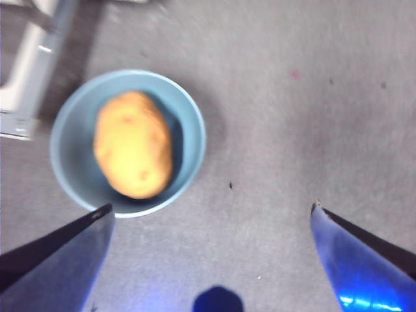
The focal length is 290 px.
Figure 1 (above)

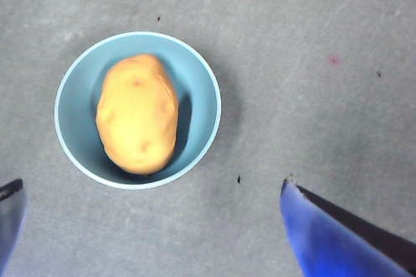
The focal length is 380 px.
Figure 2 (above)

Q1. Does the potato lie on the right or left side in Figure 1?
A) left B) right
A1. A

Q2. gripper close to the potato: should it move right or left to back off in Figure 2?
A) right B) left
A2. A

